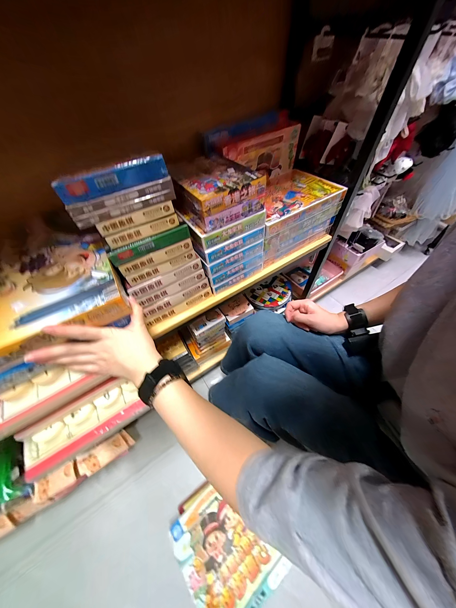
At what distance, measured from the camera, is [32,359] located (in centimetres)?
26.1

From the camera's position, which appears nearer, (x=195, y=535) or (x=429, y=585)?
(x=429, y=585)

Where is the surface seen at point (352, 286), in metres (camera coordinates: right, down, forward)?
(0.790, -0.111, 1.247)

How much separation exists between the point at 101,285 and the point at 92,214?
101 millimetres

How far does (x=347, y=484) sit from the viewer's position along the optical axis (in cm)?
15.5

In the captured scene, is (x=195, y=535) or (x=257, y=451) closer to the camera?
(x=257, y=451)

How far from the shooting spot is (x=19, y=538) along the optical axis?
609 mm

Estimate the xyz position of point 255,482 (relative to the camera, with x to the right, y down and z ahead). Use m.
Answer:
(0.025, 0.167, 0.184)

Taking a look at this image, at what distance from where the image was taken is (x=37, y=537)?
2.026 feet

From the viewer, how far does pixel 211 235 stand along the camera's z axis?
0.386 m

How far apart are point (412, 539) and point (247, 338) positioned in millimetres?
344

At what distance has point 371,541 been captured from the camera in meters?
0.128

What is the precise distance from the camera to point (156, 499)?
675 mm

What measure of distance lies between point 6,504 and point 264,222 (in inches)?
40.83

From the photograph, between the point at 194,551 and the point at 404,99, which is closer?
the point at 404,99

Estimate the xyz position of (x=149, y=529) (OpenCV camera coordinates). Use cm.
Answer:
(-25.9, 74.4, 64.9)

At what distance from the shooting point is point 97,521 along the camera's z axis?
0.642 metres

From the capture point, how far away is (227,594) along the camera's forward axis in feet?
1.571

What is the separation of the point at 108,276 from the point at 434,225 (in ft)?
5.347

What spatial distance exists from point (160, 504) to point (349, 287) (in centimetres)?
140.1

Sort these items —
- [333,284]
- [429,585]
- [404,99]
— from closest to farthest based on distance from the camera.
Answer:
[429,585] → [404,99] → [333,284]

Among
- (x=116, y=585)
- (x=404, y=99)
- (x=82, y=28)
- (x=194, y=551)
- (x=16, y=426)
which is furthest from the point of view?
(x=116, y=585)

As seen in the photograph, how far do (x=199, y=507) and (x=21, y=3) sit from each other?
114.0 cm
